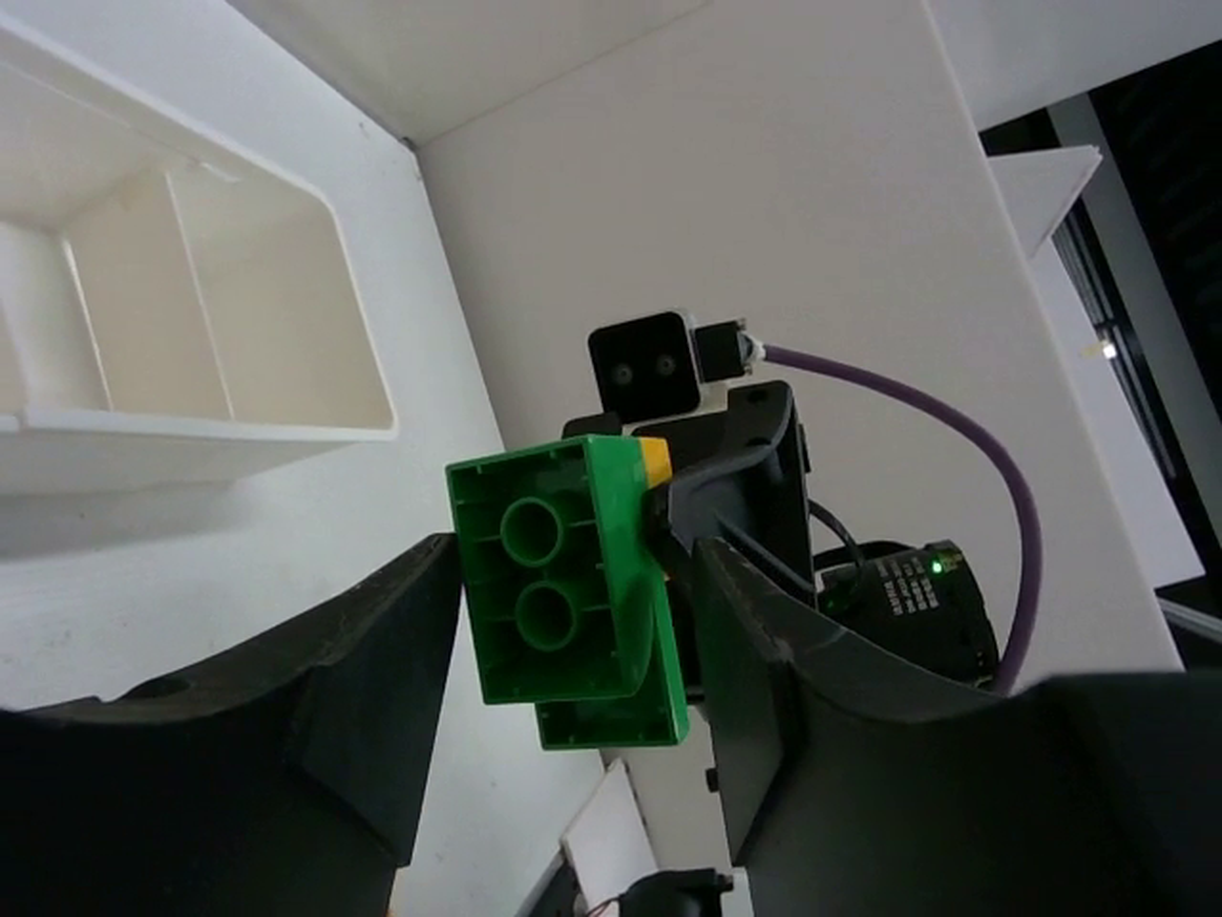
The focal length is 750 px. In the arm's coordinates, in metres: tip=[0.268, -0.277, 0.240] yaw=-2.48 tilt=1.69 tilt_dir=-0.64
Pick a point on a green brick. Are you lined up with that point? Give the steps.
Green brick: pixel (554, 574)
Where the gripper would land if lowered straight down: (585, 550)
Offset right in the image ≈ -0.003 m
Offset up in the image ≈ -0.007 m
Image right, in the arm's axes = (cos(yaw), sin(yaw)) = (cos(-2.48), sin(-2.48)) = (-0.789, -0.614)
Image up, in the arm's axes = (-sin(yaw), cos(yaw)) = (0.614, -0.789)
Move = offset right × image right + offset up × image up = -0.003 × (-0.789, -0.614) + (-0.007) × (0.614, -0.789) = (-0.002, 0.007) m
Target = tip + move = (0.268, -0.277) + (-0.002, 0.007) = (0.266, -0.270) m
Length of the move = √((-0.002)² + 0.007²) = 0.007 m
Lined up (within 0.02 m)? 0.007 < 0.02, so yes
